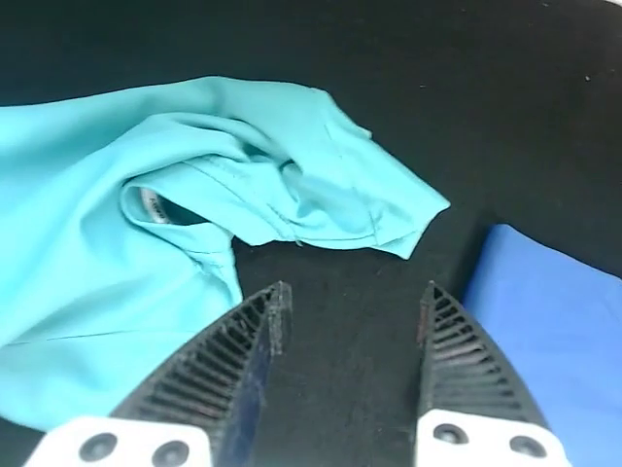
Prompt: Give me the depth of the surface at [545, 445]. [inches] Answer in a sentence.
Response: The camera is separated from the surface at [545, 445] by 3.0 inches.

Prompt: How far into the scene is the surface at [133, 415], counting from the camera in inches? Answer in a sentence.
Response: The camera sees the surface at [133, 415] at a depth of 3.3 inches.

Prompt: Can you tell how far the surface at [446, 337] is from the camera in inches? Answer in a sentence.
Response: From where the picture was taken, the surface at [446, 337] is about 4.1 inches away.

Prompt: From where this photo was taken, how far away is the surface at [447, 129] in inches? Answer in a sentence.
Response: The surface at [447, 129] is at a depth of 11.0 inches.

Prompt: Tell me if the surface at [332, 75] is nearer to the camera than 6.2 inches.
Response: No.

